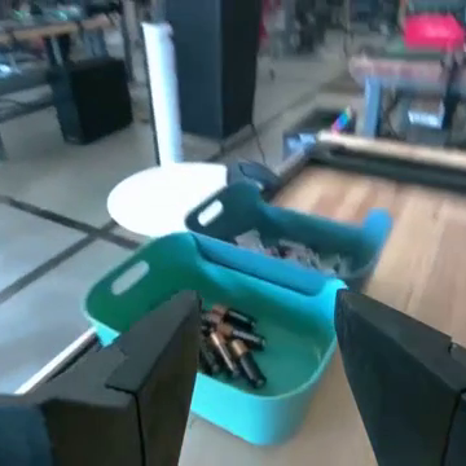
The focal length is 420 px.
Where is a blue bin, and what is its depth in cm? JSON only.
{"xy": [179, 263], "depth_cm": 43.3}
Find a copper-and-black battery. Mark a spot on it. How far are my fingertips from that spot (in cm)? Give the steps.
Where the fingertips would meet: at (274, 310), depth ≈ 11.0 cm
Copper-and-black battery: at (251, 370), depth ≈ 36.8 cm
Forward = object depth - fingertip depth = 36.8 - 11.0 = 25.8 cm
Right of the fingertips ≈ 0.4 cm
Down from the fingertips ≈ 9.9 cm
Total distance = √(forward² + right² + down²) = √(25.8² + 0.4² + 9.9²) = 27.6 cm
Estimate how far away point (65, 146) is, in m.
3.418
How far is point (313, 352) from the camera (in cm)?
38.9
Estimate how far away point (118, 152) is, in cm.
330.5
